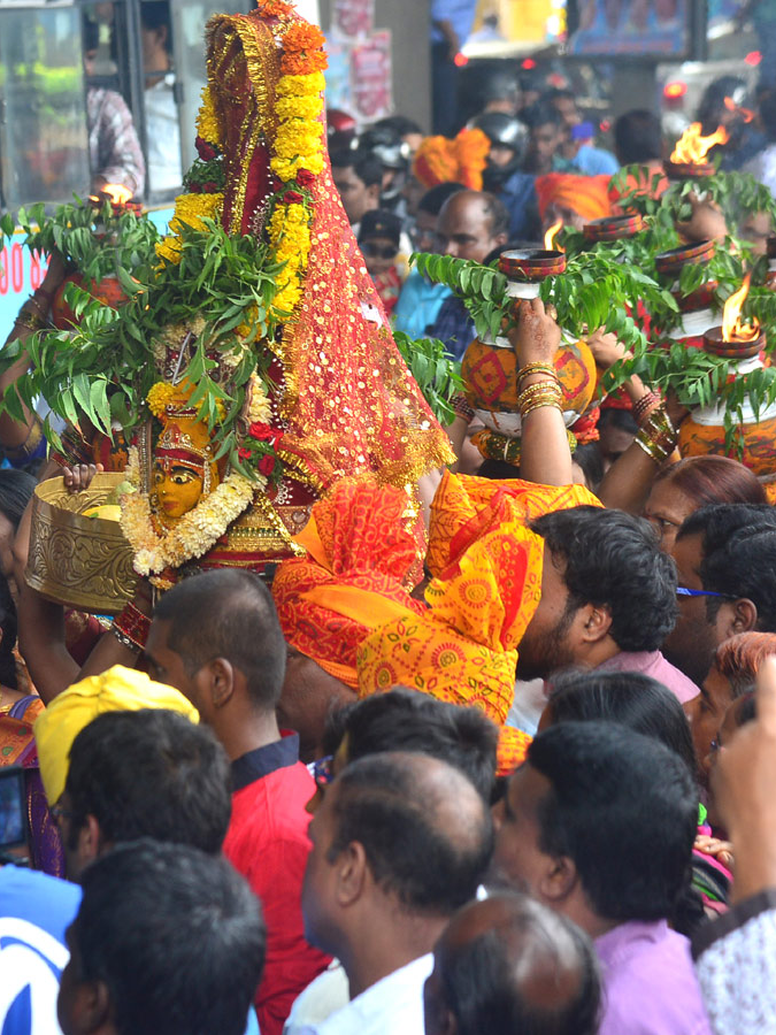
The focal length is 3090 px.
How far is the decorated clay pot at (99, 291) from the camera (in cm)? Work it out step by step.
Endpoints: (51, 320), (121, 285)
Real size ≈ 30.1 cm
Apparent size = √((121 − 51)² + (320 − 285)²) = 78 px
Distance from the camera = focal length × real size / apparent size = 3090 × 30.1 / 78 = 1192.4 cm
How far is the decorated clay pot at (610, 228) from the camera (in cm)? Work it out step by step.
Endpoints: (582, 231), (647, 224)
Real size ≈ 24.4 cm
Apparent size = √((647 − 582)² + (231 − 224)²) = 65 px
Distance from the camera = focal length × real size / apparent size = 3090 × 24.4 / 65 = 1159.9 cm
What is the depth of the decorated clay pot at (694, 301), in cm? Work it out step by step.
Endpoints: (691, 243), (696, 347)
Real size ≈ 36.5 cm
Apparent size = √((696 − 691)² + (347 − 243)²) = 104 px
Distance from the camera = focal length × real size / apparent size = 3090 × 36.5 / 104 = 1084.5 cm
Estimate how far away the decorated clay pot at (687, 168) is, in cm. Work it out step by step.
Endpoints: (663, 167), (716, 170)
Real size ≈ 22.5 cm
Apparent size = √((716 − 663)² + (170 − 167)²) = 53 px
Distance from the camera = focal length × real size / apparent size = 3090 × 22.5 / 53 = 1311.8 cm
